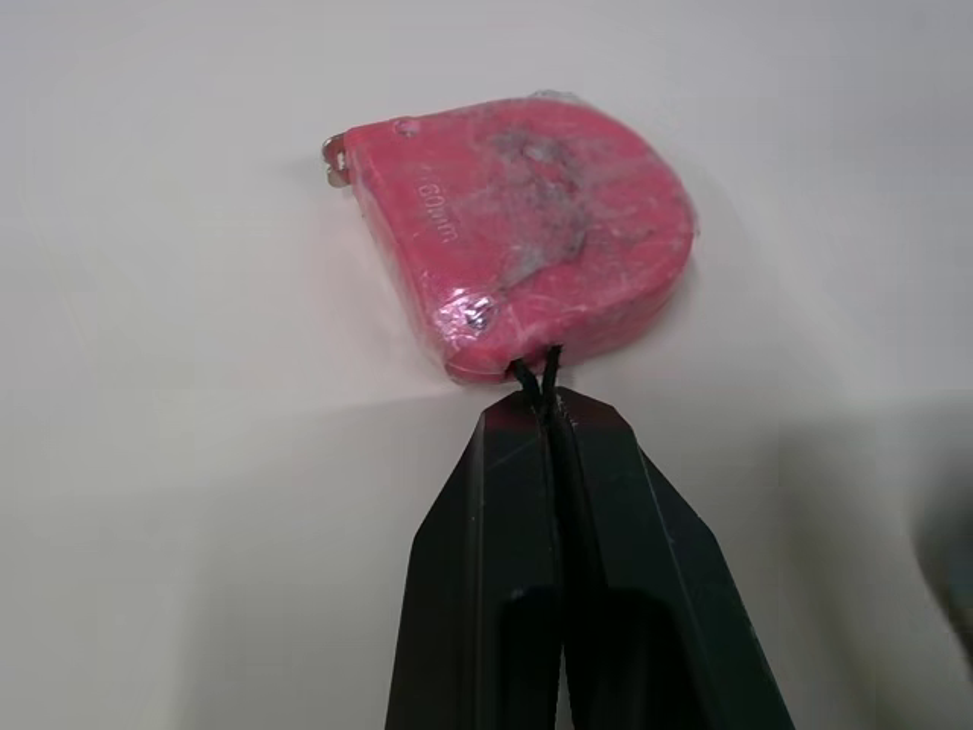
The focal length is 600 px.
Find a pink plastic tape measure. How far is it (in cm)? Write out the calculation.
Pixel: (525, 228)
Opposite edges: (390, 264), (685, 189)
Apparent size = √((685 − 390)² + (264 − 189)²) = 304 px
Physical size ≈ 5.5 cm
Depth = focal length × physical size / apparent size = 600 × 5.5 / 304 = 10.9 cm
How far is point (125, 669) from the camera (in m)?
0.077
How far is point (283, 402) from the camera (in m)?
0.097
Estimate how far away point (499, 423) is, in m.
0.083
